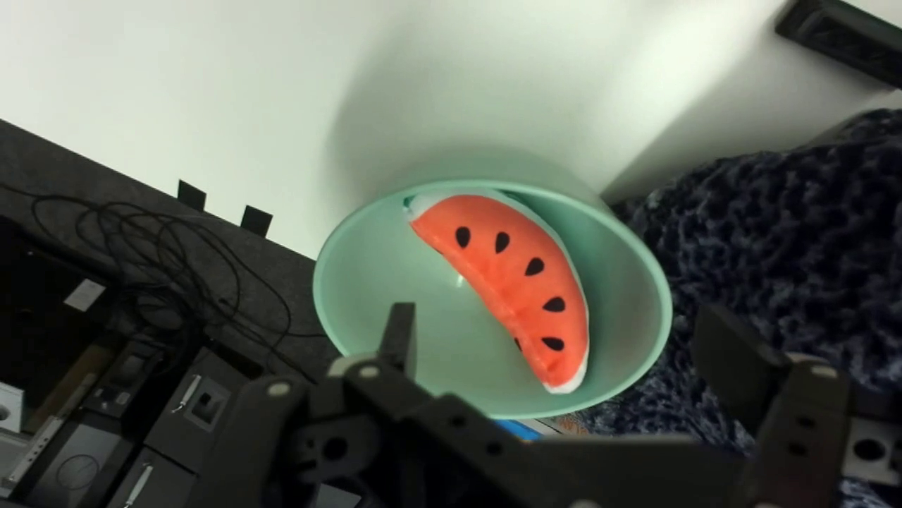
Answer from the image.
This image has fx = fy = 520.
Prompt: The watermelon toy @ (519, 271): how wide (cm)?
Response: Approximately 5.1 cm

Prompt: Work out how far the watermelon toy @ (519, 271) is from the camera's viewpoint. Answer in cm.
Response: Approximately 26.4 cm

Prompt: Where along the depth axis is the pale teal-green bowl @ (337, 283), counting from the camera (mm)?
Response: Approximately 254 mm

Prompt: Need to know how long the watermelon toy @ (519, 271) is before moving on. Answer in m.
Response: Approximately 0.110 m

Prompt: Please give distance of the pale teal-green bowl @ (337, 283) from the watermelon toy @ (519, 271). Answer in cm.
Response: Approximately 9.1 cm

